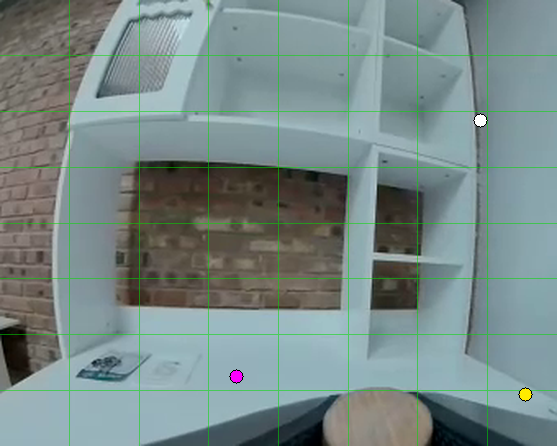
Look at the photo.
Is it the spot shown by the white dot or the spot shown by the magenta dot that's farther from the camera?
The spot shown by the white dot.
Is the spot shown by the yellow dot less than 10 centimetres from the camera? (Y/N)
N.
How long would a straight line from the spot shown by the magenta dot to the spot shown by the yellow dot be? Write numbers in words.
Fifty-seven centimetres.
